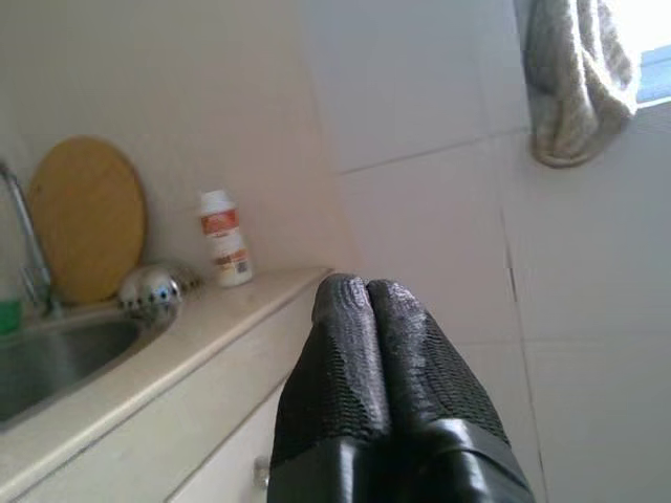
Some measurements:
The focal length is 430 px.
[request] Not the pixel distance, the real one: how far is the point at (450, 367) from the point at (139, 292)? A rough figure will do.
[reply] The distance is about 61 cm.
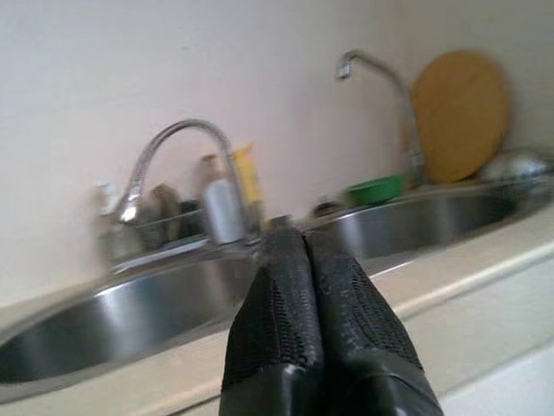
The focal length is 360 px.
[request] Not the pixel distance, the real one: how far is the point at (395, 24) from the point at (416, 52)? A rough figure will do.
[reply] The distance is about 10 cm.
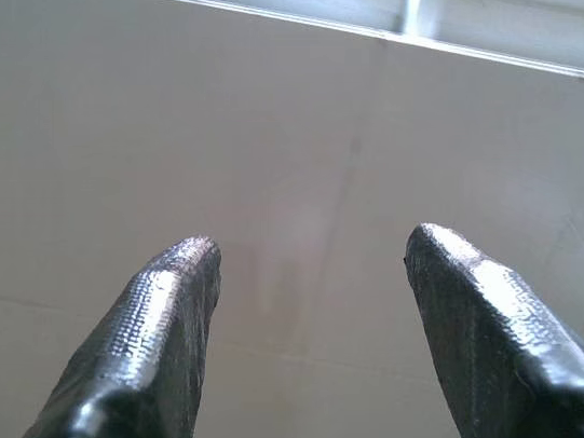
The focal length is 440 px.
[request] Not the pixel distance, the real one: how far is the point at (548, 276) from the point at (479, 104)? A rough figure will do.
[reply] The distance is about 15 cm.
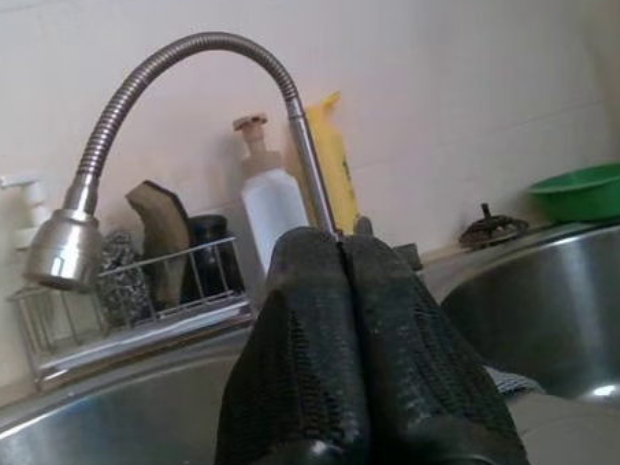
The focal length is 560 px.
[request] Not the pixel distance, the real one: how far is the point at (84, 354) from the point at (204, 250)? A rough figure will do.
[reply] The distance is about 13 cm.
